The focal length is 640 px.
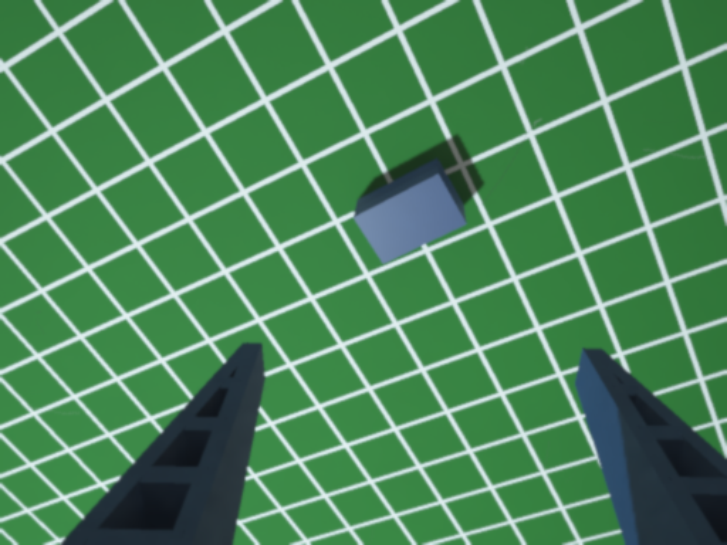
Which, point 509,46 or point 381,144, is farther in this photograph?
point 381,144

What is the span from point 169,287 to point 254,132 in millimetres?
83

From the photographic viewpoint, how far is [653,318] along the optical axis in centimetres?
27.0

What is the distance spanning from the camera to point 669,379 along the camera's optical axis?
28.5 centimetres

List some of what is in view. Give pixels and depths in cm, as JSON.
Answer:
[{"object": "block", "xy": [409, 212], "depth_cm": 23.7}]

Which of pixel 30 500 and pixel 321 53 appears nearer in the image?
pixel 321 53

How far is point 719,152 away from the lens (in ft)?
0.77

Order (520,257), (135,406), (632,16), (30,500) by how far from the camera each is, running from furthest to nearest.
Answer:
(30,500) > (135,406) > (520,257) > (632,16)

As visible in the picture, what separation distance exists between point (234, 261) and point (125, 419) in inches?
4.49

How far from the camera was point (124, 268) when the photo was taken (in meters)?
0.28

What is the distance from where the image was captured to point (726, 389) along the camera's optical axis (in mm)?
285

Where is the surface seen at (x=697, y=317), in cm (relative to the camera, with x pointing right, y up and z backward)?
(14.0, -1.9, -26.8)

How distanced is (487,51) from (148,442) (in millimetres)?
249

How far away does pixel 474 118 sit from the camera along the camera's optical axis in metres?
0.23

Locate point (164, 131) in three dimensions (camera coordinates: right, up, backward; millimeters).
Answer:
(-77, 54, -247)

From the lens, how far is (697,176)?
0.24 meters

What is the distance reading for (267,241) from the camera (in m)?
0.27

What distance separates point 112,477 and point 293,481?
9.9 centimetres
